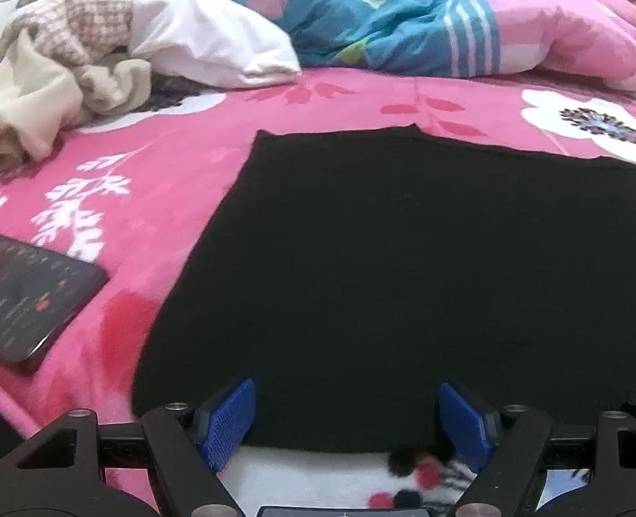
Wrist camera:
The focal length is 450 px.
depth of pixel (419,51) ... 0.57 m
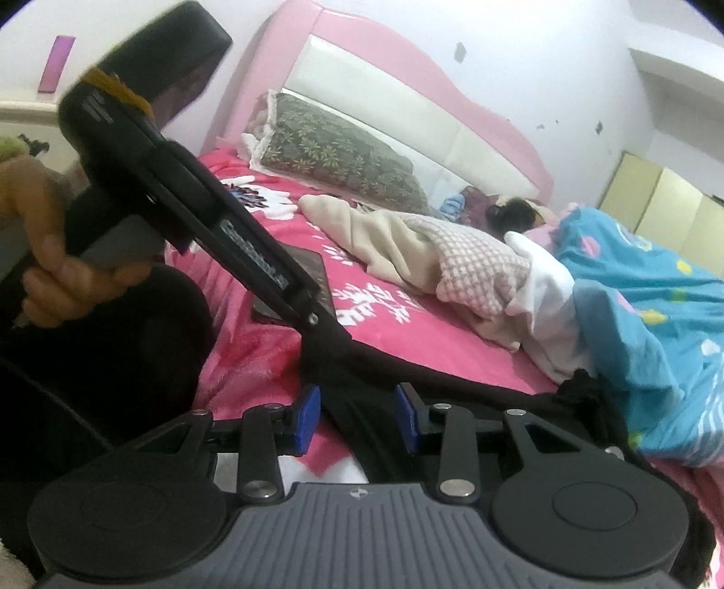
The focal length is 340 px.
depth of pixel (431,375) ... 0.23 m
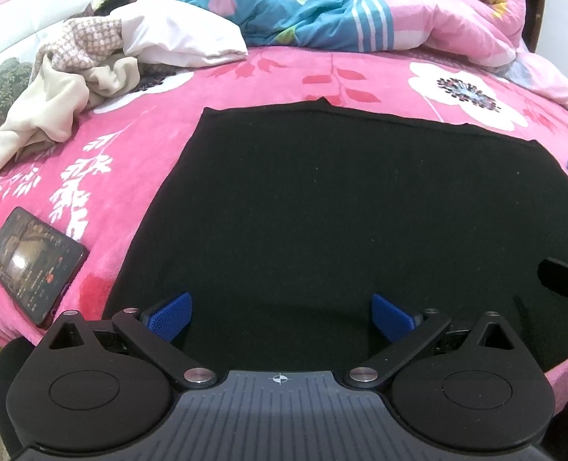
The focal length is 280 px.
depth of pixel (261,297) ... 0.15 m
